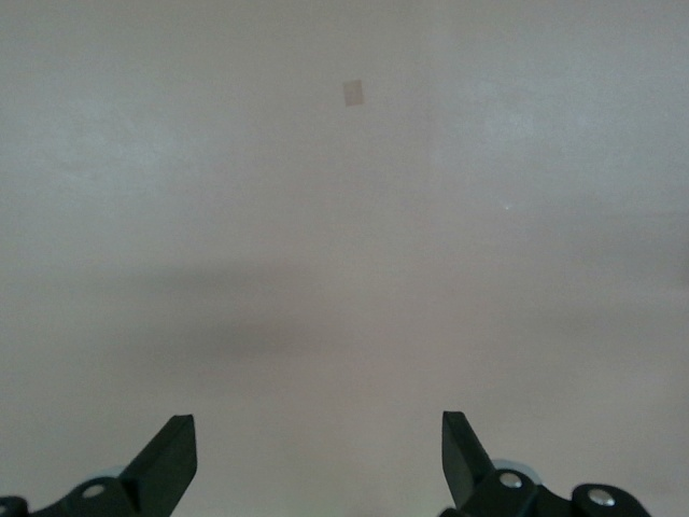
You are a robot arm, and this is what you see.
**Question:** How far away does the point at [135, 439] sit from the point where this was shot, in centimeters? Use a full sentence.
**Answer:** In this image, the depth of the point at [135, 439] is roughly 62.7 cm.

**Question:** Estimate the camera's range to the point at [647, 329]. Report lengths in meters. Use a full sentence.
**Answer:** The range from the camera to the point at [647, 329] is 0.559 m.

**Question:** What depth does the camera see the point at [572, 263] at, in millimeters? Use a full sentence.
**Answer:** Relative to the camera, the point at [572, 263] sits at a depth of 549 mm.

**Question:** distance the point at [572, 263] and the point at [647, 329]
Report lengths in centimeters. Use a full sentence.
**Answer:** Taking depth into account, the point at [572, 263] and the point at [647, 329] are 14.1 cm apart.

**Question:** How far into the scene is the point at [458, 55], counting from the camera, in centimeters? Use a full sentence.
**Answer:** In camera coordinates, the point at [458, 55] has a depth of 51.0 cm.

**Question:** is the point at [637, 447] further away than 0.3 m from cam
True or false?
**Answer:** true

